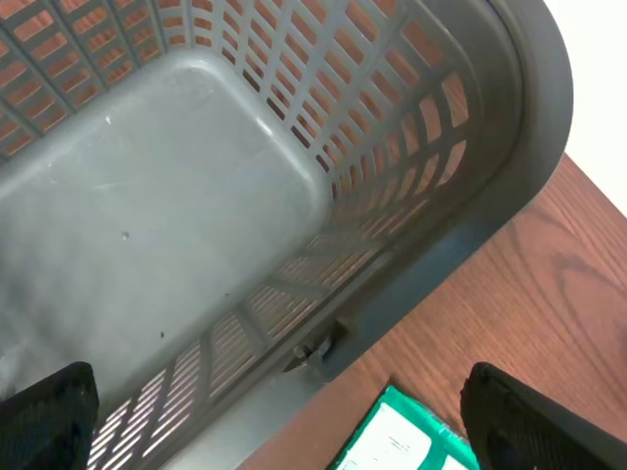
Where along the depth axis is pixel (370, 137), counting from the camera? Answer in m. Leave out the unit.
0.353

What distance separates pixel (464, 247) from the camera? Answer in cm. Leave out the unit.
17.4

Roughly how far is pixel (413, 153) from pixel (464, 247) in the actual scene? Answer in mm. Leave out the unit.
150

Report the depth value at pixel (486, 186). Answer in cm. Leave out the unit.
18.6

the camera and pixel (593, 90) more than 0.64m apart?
no

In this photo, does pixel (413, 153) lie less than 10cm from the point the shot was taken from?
no

